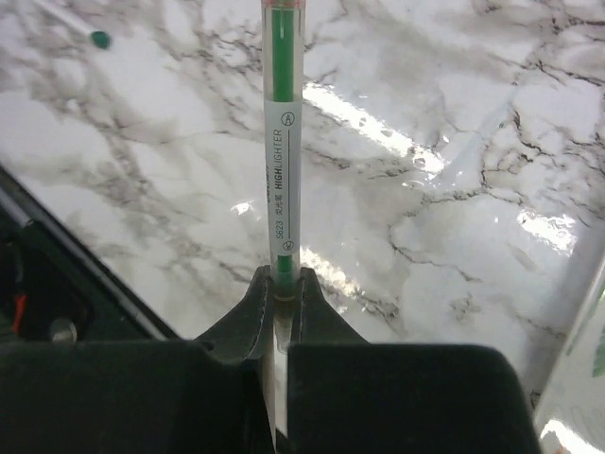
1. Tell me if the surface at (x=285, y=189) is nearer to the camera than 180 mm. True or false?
True.
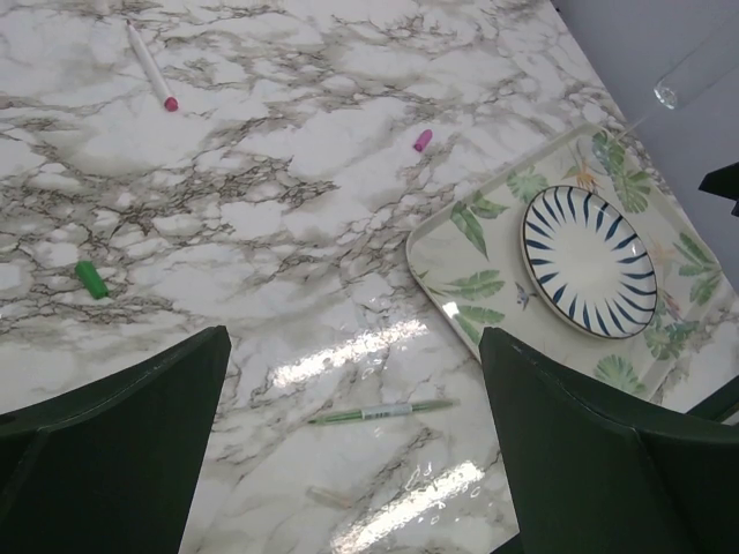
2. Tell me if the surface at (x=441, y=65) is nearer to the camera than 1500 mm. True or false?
True.
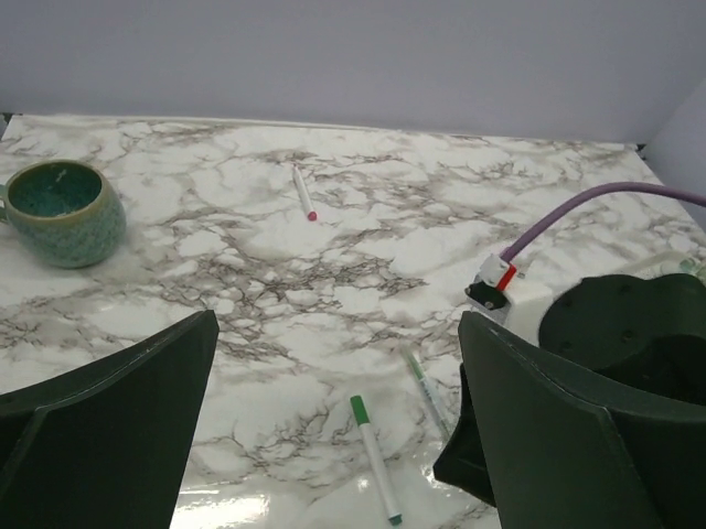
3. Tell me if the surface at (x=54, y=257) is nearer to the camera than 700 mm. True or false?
True.
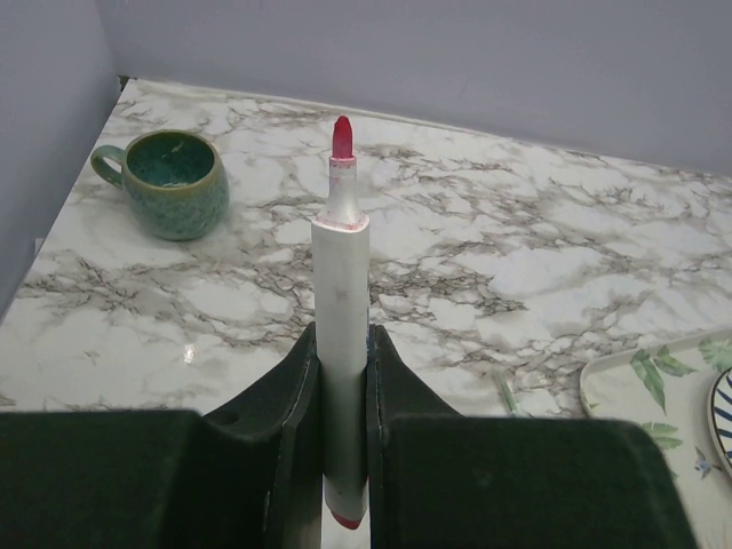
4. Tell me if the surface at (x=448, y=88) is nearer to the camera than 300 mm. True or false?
False.
